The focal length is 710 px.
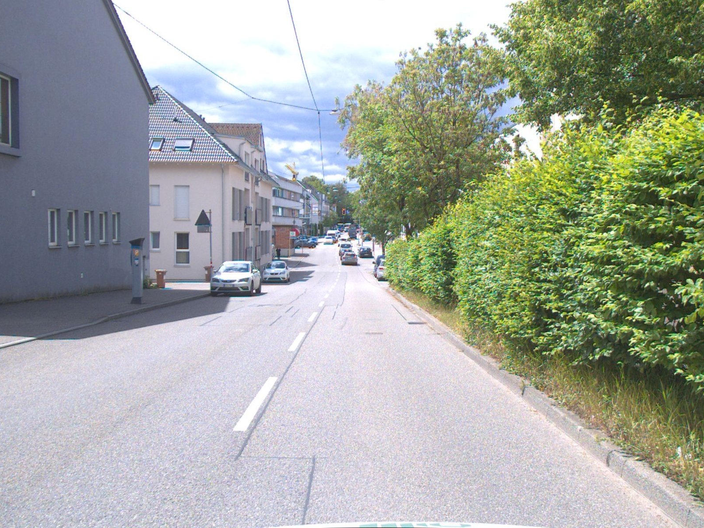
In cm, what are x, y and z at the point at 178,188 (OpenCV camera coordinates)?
(-1140, -472, 4718)

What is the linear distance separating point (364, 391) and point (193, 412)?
219 cm

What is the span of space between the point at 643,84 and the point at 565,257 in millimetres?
4163

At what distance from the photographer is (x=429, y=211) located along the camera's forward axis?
2983 cm

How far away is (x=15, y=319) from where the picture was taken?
681 inches

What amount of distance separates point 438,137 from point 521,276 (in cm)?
1565

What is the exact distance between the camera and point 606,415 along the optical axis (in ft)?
19.8

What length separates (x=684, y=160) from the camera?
16.0ft

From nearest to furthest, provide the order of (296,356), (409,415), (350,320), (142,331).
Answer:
1. (409,415)
2. (296,356)
3. (142,331)
4. (350,320)

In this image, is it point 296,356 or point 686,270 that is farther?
point 296,356

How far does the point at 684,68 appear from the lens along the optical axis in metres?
8.96

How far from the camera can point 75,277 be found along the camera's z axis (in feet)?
85.0

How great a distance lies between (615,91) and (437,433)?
782 cm

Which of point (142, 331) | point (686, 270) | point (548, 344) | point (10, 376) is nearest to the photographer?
point (686, 270)

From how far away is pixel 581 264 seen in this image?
661 cm

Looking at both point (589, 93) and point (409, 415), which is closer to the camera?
point (409, 415)

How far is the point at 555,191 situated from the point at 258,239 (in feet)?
184

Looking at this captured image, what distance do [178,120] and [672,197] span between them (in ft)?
157

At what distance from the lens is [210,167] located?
47.0m

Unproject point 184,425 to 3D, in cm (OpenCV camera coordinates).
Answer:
(-158, 146, 681)

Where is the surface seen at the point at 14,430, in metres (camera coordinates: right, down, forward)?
(-3.02, 1.43, 6.50)

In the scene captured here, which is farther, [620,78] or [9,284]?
[9,284]

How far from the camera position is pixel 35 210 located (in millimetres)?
22580
